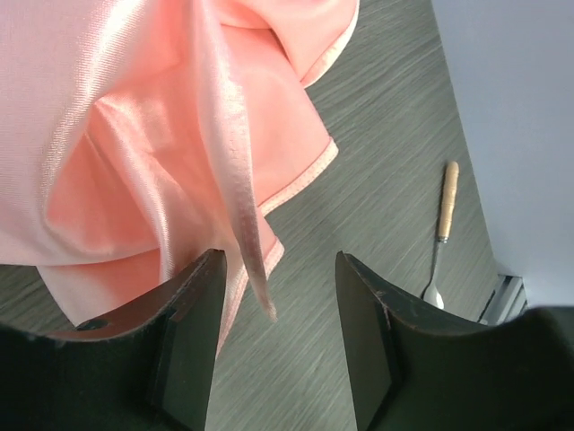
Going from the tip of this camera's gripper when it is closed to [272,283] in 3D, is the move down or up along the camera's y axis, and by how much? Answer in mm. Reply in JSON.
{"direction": "down", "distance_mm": 21}

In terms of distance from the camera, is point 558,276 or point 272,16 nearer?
point 272,16

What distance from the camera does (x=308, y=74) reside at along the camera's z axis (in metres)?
0.207

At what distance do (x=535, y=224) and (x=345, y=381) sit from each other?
32.4cm

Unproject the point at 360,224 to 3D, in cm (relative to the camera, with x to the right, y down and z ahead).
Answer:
(5.5, 0.6, 26.3)

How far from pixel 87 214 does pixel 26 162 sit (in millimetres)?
29

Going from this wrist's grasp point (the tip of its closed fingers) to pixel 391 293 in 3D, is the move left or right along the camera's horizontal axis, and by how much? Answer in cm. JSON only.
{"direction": "right", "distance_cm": 3.2}

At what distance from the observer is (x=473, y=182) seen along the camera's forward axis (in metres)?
0.380

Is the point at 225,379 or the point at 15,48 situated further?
the point at 225,379

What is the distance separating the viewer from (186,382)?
3.50 inches

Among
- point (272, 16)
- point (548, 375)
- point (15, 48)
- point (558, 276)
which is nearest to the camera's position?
point (548, 375)

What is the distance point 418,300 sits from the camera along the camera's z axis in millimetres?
92

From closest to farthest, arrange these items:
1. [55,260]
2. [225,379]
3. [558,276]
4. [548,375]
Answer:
1. [548,375]
2. [55,260]
3. [225,379]
4. [558,276]

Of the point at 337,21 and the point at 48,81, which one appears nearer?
the point at 48,81

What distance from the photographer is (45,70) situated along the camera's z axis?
9.5cm

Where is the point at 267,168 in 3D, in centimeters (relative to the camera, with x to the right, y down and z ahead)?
(-1.1, -2.6, 18.8)

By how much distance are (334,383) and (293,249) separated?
0.347 feet

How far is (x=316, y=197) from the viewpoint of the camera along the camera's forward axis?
0.768ft

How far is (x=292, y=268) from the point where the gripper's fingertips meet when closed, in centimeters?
7.5

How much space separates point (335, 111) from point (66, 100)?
179mm

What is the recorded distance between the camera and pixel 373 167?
0.890 ft

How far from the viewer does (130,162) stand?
0.406 feet

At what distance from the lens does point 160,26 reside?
0.116 metres

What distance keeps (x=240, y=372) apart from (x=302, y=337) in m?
0.048

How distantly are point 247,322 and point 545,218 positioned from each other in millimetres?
392

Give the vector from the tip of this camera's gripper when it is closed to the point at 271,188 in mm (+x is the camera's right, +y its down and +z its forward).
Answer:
(-6, -34, 43)

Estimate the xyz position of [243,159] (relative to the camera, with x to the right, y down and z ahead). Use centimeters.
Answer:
(-1.6, -2.0, 12.4)
